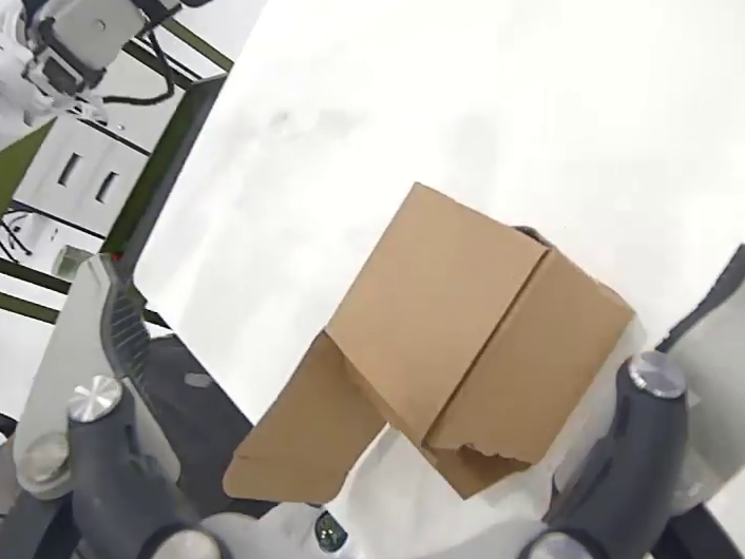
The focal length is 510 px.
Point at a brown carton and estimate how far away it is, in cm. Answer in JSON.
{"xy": [466, 335], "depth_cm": 18.3}
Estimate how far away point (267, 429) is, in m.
0.247
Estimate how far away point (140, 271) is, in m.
0.673
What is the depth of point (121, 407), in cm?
7.9
